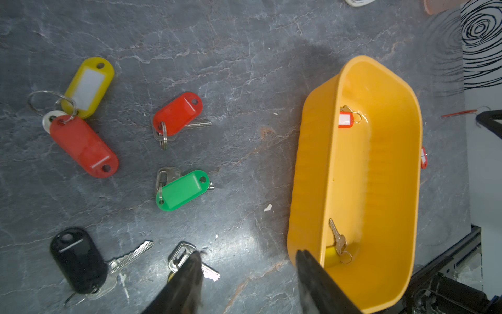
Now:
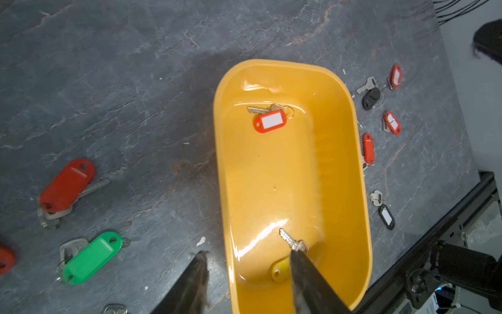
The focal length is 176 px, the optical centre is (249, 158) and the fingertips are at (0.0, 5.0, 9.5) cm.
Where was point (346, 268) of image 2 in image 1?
[384, 268]
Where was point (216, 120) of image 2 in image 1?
[338, 93]
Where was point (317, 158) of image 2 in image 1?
[368, 165]
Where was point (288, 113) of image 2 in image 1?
[356, 117]
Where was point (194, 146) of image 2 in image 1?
[280, 119]
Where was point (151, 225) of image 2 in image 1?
[233, 178]
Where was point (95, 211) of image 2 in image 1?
[192, 147]
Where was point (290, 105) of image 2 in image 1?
[359, 111]
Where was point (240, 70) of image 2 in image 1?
[359, 61]
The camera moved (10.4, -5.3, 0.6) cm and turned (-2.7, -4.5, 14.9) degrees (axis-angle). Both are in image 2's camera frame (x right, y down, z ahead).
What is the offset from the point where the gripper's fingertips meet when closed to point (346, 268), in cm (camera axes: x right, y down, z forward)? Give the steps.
In image 1: (384, 268)
Lens distortion: small
With the camera's turn undone = (384, 268) rotated by (2.7, 4.5, -14.9) degrees = (428, 223)
Shift in x = 428 − 346 = 82 px
Pixels from centre = 428 − 249 = 179 px
Depth = (focal length × move right − pixels from centre × move ahead) ÷ shift = (176 × 10.4 − 179 × 0.6) ÷ 82 = (1830.4 − 107.4) ÷ 82 = 1723 ÷ 82 = 21.0 cm
Right of the camera ≈ 11.6 cm
Down from the camera ≈ 12.3 cm
Offset = (right, down, depth) − fingertips = (11.6, 12.3, 21.0) − (0.0, 5.0, 9.5) = (11.6, 7.3, 11.5) cm
Would the fingertips close on that exact spot? no
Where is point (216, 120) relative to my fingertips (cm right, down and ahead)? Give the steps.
In image 1: (338, 93)
Lens distortion: small
With the camera's turn undone = (338, 93) rotated by (2.7, 4.5, -14.9) degrees = (336, 57)
Shift in x = 336 − 216 = 120 px
Pixels from centre = 336 − 249 = 87 px
Depth = (focal length × move right − pixels from centre × move ahead) ÷ shift = (176 × 10.4 − 87 × 0.6) ÷ 120 = (1830.4 − 52.2) ÷ 120 = 1778.2 ÷ 120 = 14.8 cm
Right of the camera ≈ -2.8 cm
Down from the camera ≈ -3.0 cm
Offset = (right, down, depth) − fingertips = (-2.8, -3.0, 14.8) − (0.0, 5.0, 9.5) = (-2.8, -8.0, 5.3) cm
Would the fingertips close on that exact spot? no
